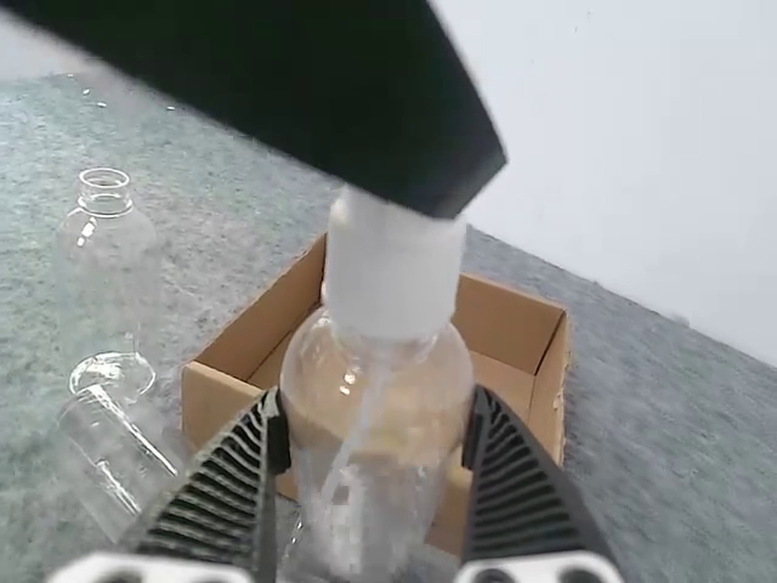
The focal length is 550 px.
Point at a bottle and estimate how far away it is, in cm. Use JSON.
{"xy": [376, 371], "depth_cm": 10.0}
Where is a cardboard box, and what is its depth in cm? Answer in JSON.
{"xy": [514, 330], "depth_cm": 35.3}
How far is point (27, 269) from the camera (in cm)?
33.3
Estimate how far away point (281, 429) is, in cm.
11.6
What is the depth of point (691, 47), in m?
0.406
